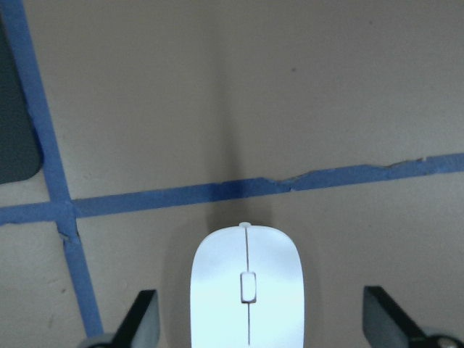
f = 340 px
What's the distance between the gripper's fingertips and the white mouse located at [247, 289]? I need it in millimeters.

Estimated at 6 mm.

